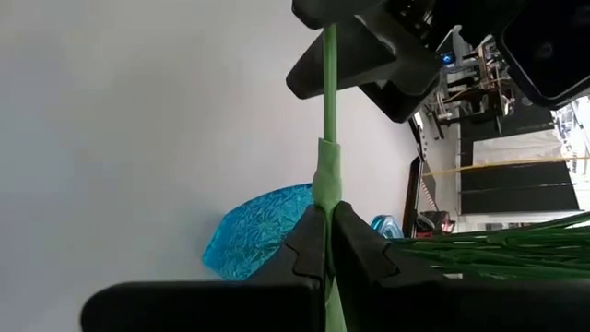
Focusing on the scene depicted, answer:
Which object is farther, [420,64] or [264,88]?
[264,88]

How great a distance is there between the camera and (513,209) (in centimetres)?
396.3

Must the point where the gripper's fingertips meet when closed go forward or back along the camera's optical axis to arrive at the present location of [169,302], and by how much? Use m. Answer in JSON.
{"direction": "back", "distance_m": 0.074}

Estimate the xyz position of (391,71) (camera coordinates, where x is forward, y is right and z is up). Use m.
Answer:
(0.141, 0.044, 0.045)

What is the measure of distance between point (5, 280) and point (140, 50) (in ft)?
0.454

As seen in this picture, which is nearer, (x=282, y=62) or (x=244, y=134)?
(x=244, y=134)

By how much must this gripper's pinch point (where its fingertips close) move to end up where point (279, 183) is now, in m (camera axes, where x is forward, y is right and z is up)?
(0.171, -0.028, 0.003)

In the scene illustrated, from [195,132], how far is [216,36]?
0.279 ft

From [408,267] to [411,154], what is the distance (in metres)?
0.619

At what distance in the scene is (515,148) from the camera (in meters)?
3.807

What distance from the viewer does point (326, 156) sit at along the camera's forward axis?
10.1 cm

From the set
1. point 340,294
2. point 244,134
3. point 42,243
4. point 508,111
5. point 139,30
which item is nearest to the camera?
point 340,294

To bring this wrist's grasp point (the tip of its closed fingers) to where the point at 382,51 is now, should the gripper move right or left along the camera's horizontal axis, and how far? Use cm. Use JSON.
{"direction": "right", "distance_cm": 2.8}

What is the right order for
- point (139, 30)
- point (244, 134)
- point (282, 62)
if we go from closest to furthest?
point (139, 30) → point (244, 134) → point (282, 62)

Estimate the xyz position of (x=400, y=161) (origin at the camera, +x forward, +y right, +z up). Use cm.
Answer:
(57.1, 19.5, 1.0)

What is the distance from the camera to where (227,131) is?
0.775ft

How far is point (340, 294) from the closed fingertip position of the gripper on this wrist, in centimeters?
2.9

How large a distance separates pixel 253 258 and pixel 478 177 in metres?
4.971

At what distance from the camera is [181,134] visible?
0.202 m

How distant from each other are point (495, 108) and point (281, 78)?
4.573 m

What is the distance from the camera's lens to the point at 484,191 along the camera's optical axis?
4288 millimetres

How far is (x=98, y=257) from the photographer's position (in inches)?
6.05

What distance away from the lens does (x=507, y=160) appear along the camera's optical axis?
3.866 meters

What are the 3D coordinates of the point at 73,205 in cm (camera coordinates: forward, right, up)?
(14.8, -11.3, -1.9)

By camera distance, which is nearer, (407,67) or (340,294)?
(340,294)

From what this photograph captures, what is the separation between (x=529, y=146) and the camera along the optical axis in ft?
12.108

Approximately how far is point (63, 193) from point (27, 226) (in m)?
0.020
